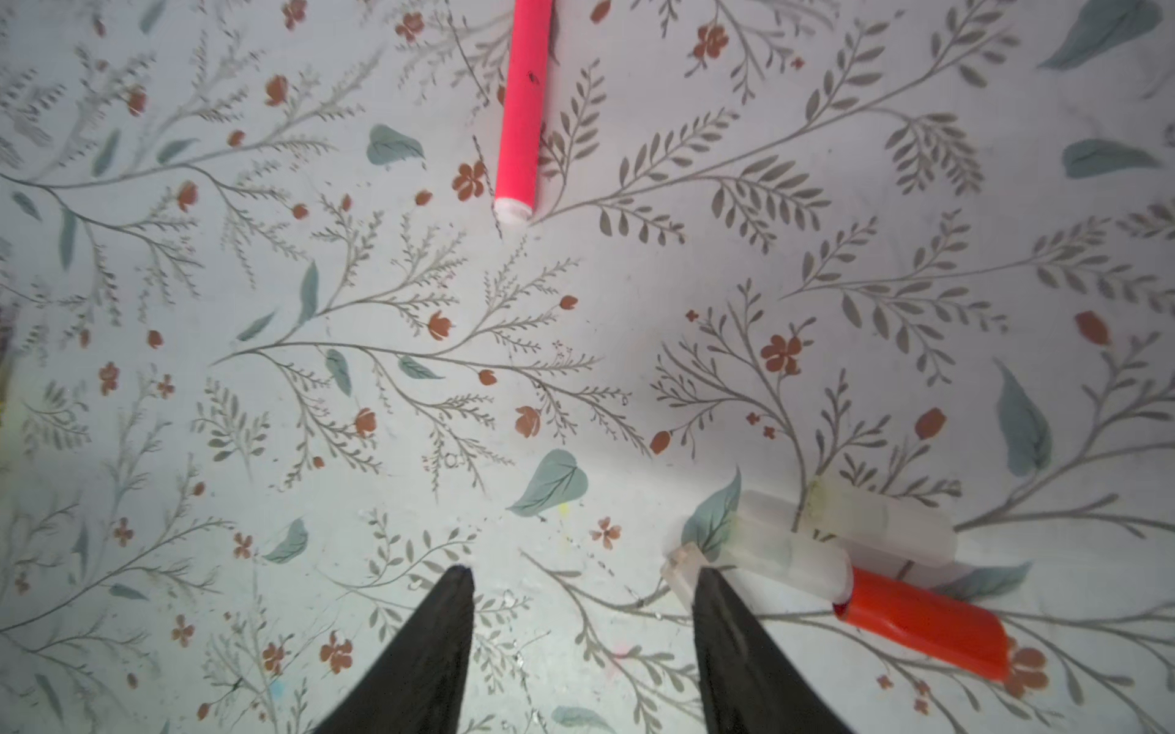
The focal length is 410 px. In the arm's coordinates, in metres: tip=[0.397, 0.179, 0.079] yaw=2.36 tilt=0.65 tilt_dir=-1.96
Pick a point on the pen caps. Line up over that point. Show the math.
Pen caps: at (788, 552)
Spot straight below the gripper: (624, 522)
Gap right in the image: about 0.054 m
Gap up in the image: about -0.004 m
Image right, in the arm's axes = (cos(yaw), sin(yaw)) = (cos(2.36), sin(2.36)) = (-0.710, 0.704)
Image up, in the arm's axes = (-sin(yaw), cos(yaw)) = (-0.704, -0.710)
Move = gap right * image right + gap up * image up = 0.054 * (-0.710, 0.704) + (-0.004) * (-0.704, -0.710) = (-0.036, 0.041) m
Target = tip + move = (0.397, 0.179) + (-0.036, 0.041) = (0.361, 0.220) m
Length of the move = sqrt((-0.036)^2 + 0.041^2) = 0.055 m
Already lined up (within 0.02 m)? 0.055 >= 0.02, so no
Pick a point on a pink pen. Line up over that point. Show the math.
Pink pen: at (522, 107)
Spot straight below the gripper: (624, 522)
Gap right in the image: about -0.033 m
Gap up in the image: about 0.149 m
Image right, in the arm's axes = (cos(yaw), sin(yaw)) = (cos(2.36), sin(2.36)) = (-0.710, 0.704)
Image up, in the arm's axes = (-sin(yaw), cos(yaw)) = (-0.704, -0.710)
Move = gap right * image right + gap up * image up = -0.033 * (-0.710, 0.704) + 0.149 * (-0.704, -0.710) = (-0.081, -0.129) m
Target = tip + move = (0.397, 0.179) + (-0.081, -0.129) = (0.316, 0.050) m
Length of the move = sqrt((-0.081)^2 + (-0.129)^2) = 0.152 m
Already lined up (within 0.02 m)? 0.152 >= 0.02, so no
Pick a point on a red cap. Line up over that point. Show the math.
Red cap: at (921, 626)
Spot straight below the gripper: (624, 522)
Gap right in the image: about 0.087 m
Gap up in the image: about -0.018 m
Image right, in the arm's axes = (cos(yaw), sin(yaw)) = (cos(2.36), sin(2.36)) = (-0.710, 0.704)
Image up, in the arm's axes = (-sin(yaw), cos(yaw)) = (-0.704, -0.710)
Move = gap right * image right + gap up * image up = 0.087 * (-0.710, 0.704) + (-0.018) * (-0.704, -0.710) = (-0.049, 0.074) m
Target = tip + move = (0.397, 0.179) + (-0.049, 0.074) = (0.348, 0.253) m
Length of the move = sqrt((-0.049)^2 + 0.074^2) = 0.089 m
Already lined up (within 0.02 m)? 0.089 >= 0.02, so no
